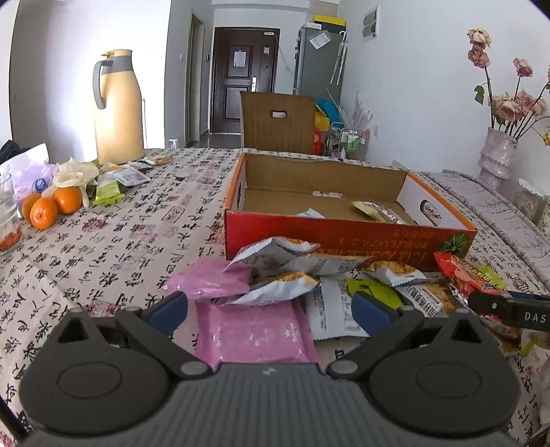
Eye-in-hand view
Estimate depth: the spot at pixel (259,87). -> The spot at pixel (259,87) sits about 416.2 centimetres away.
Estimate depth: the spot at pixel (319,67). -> The spot at pixel (319,67) sits about 254.6 centimetres away.
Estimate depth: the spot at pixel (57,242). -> The spot at pixel (57,242) sits about 27.3 centimetres away.
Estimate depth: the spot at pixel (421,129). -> The spot at pixel (421,129) sits about 120.2 centimetres away.
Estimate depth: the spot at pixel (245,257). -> The spot at pixel (245,257) sits about 20.8 centimetres away.
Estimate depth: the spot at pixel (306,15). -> The spot at pixel (306,15) sits about 330.5 centimetres away.
